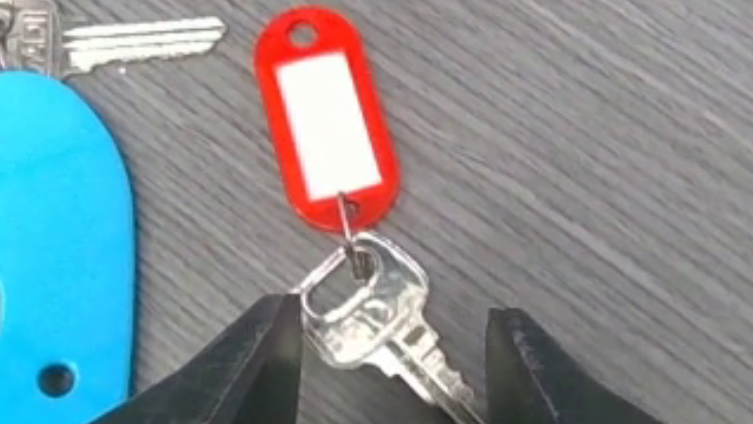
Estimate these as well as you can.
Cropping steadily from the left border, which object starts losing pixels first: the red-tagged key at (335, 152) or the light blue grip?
the light blue grip
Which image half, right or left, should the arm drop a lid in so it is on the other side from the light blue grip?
right
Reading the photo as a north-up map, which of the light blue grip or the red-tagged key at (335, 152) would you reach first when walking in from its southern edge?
the light blue grip
